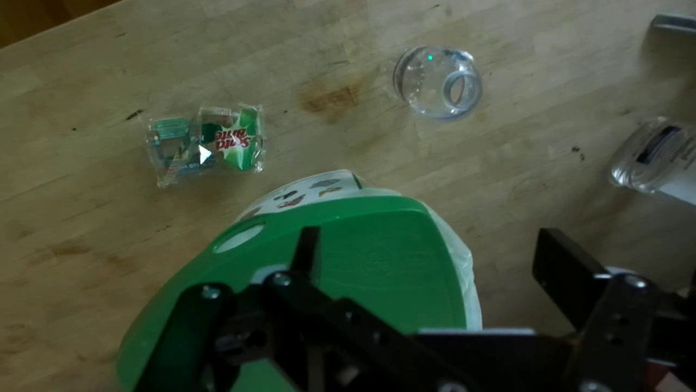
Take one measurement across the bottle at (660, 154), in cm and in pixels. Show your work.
Physical span ~ 10.0 cm
Edge pixels: (651, 192), (669, 118)
Span in the image = sqrt((669 - 651)**2 + (192 - 118)**2) = 76 px
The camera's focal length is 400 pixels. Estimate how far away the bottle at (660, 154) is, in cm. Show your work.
Distance = focal length * physical span / span in the image = 400 * 10.0 / 76 = 52.6 cm
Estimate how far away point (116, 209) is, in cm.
47.6
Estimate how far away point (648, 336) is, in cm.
8.7
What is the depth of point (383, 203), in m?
0.30
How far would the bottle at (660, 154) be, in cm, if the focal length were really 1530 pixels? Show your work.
Distance = focal length * physical span / span in the image = 1530 * 10.0 / 76 = 201.3 cm
